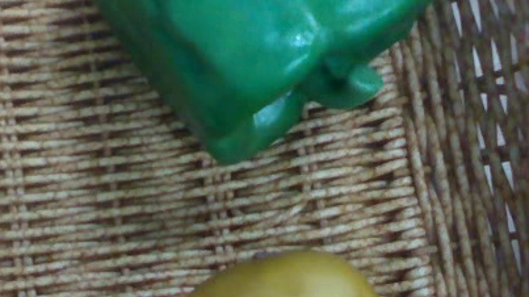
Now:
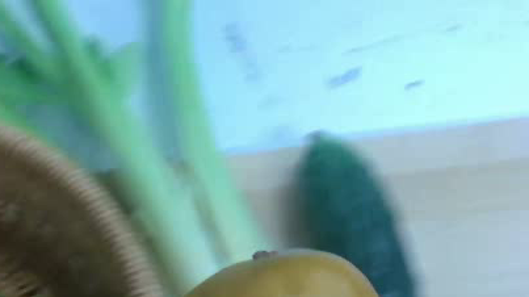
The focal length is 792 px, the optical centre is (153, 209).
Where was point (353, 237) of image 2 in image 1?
out of view
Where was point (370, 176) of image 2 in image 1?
out of view
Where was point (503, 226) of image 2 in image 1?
out of view
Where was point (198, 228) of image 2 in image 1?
out of view
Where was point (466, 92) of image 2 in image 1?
out of view
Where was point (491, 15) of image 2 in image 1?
out of view
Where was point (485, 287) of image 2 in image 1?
out of view
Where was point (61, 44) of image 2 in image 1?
out of view
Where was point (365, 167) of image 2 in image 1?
out of view
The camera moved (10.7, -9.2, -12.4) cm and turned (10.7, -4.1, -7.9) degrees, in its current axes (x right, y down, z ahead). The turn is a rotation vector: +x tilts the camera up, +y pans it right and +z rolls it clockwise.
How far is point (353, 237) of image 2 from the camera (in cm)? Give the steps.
Match in image 1: out of view, so can't triangulate
Estimated depth ≈ 33.9 cm
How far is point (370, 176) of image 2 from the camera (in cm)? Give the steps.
Match in image 1: out of view, so can't triangulate
Estimated depth ≈ 35.3 cm
